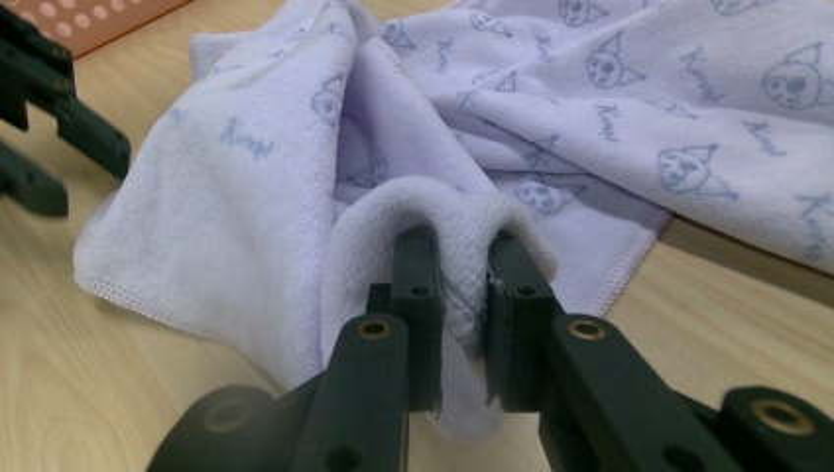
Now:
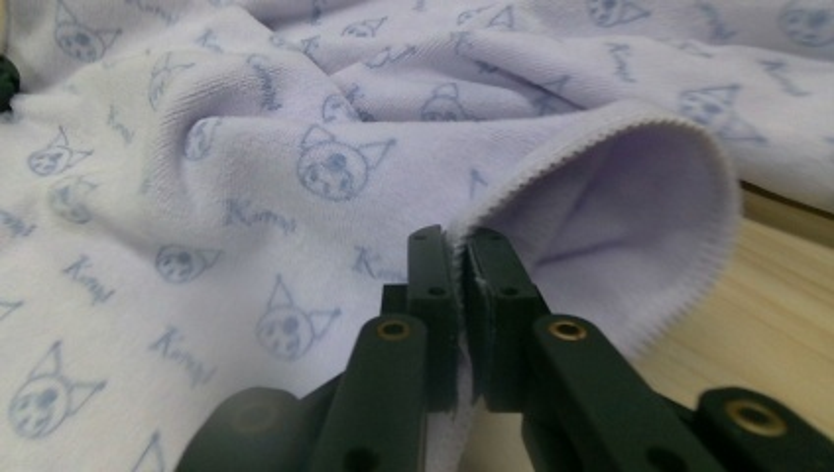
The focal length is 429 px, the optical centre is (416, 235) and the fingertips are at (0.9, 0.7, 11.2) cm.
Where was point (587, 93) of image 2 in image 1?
[573, 150]
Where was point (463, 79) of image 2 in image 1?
[467, 132]
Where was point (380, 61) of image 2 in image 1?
[401, 110]
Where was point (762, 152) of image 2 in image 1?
[735, 207]
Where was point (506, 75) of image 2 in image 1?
[504, 131]
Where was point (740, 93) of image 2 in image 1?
[719, 152]
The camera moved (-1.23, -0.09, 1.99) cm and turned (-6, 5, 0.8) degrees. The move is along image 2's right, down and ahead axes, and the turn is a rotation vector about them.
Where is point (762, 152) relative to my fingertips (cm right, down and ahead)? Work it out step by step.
In image 1: (735, 207)
Lens distortion: small
Without the rotation = (735, 207) rotated by (6, -5, -0.8) degrees = (683, 160)
Parallax in x = 683 - 762 = -79 px
Pixels from centre = 683 - 416 = 267 px
Depth = (focal length × move right - pixels from centre × move ahead) / parallax = (429 × (-1.23) - 267 × 1.99) / (-79) = (-527.67 - 531.33) / (-79) = -1059 / (-79) = 13.4 cm
Right of the camera = (x - centre x) × depth / focal length = (762 - 416) × 13.4 / 429 = 10.8 cm
Down from the camera = (y - centre y) × depth / focal length = (152 - 235) × 13.4 / 429 = -2.6 cm
Offset = (right, down, depth) - fingertips = (10.8, -2.6, 13.4) - (0.9, 0.7, 11.2) = (9.9, -3.3, 2.2) cm
Between the fingers? no
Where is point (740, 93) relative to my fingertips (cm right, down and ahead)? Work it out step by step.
In image 1: (719, 152)
Lens distortion: small
Without the rotation = (719, 152) rotated by (6, -5, -0.8) degrees = (671, 106)
Parallax in x = 671 - 740 = -69 px
Pixels from centre = 671 - 416 = 255 px
Depth = (focal length × move right - pixels from centre × move ahead) / parallax = (429 × (-1.23) - 255 × 1.99) / (-69) = (-527.67 - 507.45) / (-69) = -1035.12 / (-69) = 15.0 cm
Right of the camera = (x - centre x) × depth / focal length = (740 - 416) × 15.0 / 429 = 11.3 cm
Down from the camera = (y - centre y) × depth / focal length = (93 - 235) × 15.0 / 429 = -5.0 cm
Offset = (right, down, depth) - fingertips = (11.3, -5.0, 15.0) - (0.9, 0.7, 11.2) = (10.4, -5.7, 3.8) cm
Between the fingers? no
